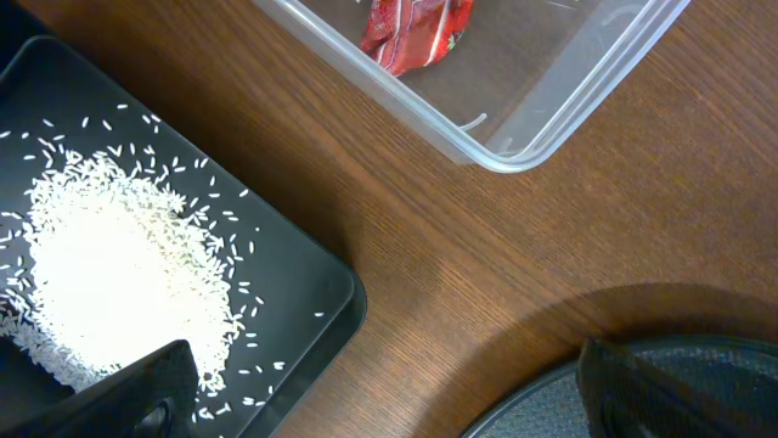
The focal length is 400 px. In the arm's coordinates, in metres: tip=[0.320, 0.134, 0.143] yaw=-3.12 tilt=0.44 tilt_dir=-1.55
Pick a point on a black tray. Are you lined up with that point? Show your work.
Black tray: at (55, 89)
Spot straight below the gripper: (388, 269)
Error right in the image ~ -0.203 m
Error up in the image ~ 0.107 m
Image right, in the arm's axes = (cos(yaw), sin(yaw)) = (cos(-3.12), sin(-3.12)) = (-1.000, -0.022)
Image up, in the arm's axes = (-sin(yaw), cos(yaw)) = (0.022, -1.000)
Move = error right * image right + error up * image up = -0.203 * (-1.000, -0.022) + 0.107 * (0.022, -1.000) = (0.205, -0.103) m
Goal = tip + move = (0.320, 0.134) + (0.205, -0.103) = (0.525, 0.031) m
Length of the move = sqrt(0.205**2 + (-0.103)**2) = 0.229 m
Lined up (within 0.02 m)? 0.229 >= 0.02, so no
